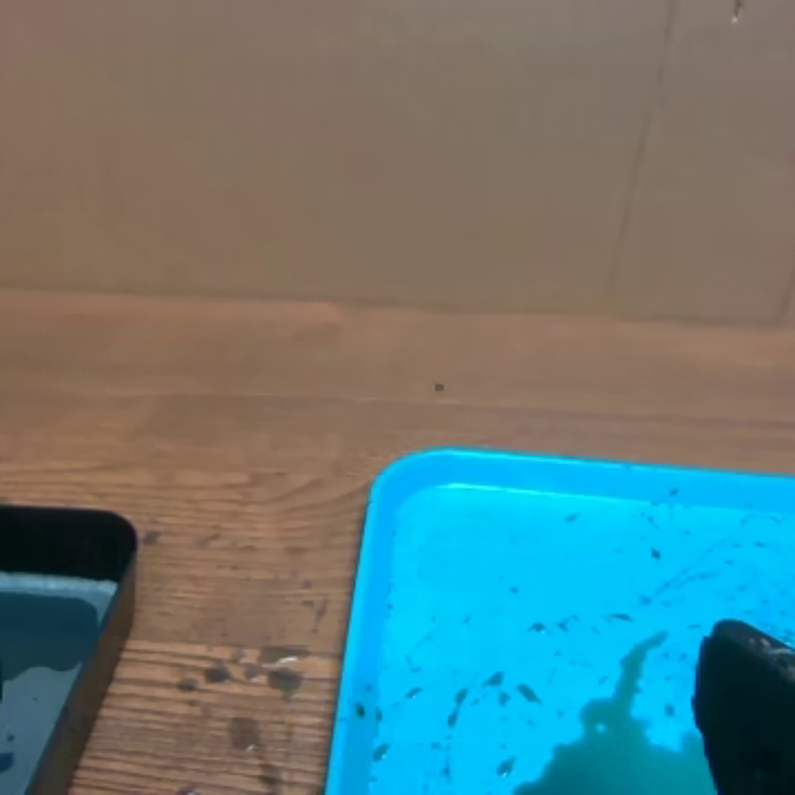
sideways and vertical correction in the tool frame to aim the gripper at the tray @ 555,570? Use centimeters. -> It's 9.8 cm right and 14.8 cm down.
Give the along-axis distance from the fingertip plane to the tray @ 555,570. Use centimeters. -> 19.6 cm forward.
